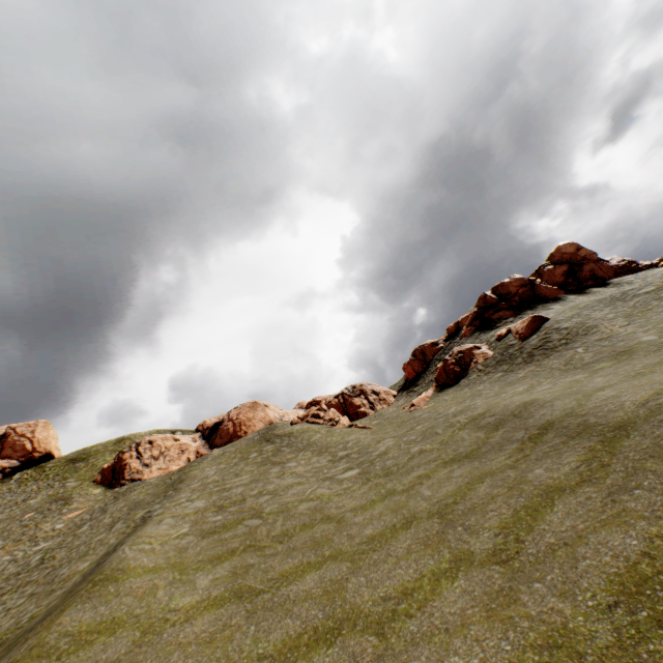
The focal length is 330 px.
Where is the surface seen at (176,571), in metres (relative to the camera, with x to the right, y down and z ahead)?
(-5.89, 9.12, 12.61)

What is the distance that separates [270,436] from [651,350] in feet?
97.9

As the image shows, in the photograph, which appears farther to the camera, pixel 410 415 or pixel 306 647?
pixel 410 415

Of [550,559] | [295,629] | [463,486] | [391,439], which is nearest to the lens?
[550,559]

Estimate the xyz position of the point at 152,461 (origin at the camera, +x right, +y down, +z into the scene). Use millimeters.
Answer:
(-23837, 17342, 44219)

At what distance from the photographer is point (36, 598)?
17.0m

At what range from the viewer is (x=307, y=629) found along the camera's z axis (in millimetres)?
7719

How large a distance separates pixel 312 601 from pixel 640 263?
166 ft

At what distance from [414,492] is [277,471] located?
13213mm

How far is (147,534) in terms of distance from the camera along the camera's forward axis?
16.7 metres

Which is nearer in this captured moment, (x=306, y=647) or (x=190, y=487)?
(x=306, y=647)

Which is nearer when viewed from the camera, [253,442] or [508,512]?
[508,512]

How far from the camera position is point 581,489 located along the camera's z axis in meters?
8.12

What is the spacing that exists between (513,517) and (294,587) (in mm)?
6370

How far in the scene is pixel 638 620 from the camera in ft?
15.9

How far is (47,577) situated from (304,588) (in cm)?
2065

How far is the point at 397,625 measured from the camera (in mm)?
6895

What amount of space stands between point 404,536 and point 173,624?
279 inches

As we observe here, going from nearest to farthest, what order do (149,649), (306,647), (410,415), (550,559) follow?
(550,559), (306,647), (149,649), (410,415)

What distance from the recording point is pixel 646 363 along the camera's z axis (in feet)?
46.1

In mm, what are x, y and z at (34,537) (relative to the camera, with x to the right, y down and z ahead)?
(-26650, 18464, 29766)

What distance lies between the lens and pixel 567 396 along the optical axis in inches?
553

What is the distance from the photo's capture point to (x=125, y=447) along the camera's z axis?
60.3 meters
